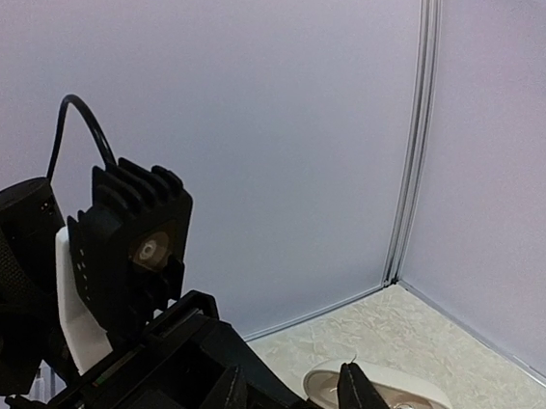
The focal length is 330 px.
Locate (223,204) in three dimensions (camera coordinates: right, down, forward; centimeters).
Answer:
(-7.6, -0.1, 50.3)

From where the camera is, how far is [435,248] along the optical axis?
663 mm

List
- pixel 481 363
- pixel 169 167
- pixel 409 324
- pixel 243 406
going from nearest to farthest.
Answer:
1. pixel 243 406
2. pixel 169 167
3. pixel 481 363
4. pixel 409 324

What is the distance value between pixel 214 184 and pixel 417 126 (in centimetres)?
44.4

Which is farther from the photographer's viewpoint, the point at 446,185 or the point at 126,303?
the point at 446,185

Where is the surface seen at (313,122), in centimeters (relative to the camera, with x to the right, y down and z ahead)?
(6.5, -13.6, 52.9)

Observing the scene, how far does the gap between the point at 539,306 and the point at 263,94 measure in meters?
0.61

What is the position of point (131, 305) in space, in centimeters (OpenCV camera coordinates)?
(-4.5, 3.2, 9.5)

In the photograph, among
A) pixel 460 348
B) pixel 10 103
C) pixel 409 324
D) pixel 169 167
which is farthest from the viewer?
pixel 409 324

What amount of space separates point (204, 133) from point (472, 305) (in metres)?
0.61

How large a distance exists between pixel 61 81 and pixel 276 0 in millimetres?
318

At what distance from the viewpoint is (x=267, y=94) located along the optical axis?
474 mm

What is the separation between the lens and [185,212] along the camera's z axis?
10.0 centimetres

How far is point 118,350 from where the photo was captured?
0.396 ft

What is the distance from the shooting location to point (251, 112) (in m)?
0.47

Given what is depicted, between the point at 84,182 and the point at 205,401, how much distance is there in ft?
1.32

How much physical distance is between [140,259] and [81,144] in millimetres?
364

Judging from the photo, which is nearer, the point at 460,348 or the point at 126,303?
the point at 126,303

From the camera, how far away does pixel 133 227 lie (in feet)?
0.27

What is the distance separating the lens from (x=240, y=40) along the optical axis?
423 mm

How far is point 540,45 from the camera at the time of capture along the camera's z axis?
1.247ft

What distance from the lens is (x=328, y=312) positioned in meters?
0.66

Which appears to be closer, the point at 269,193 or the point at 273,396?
the point at 273,396
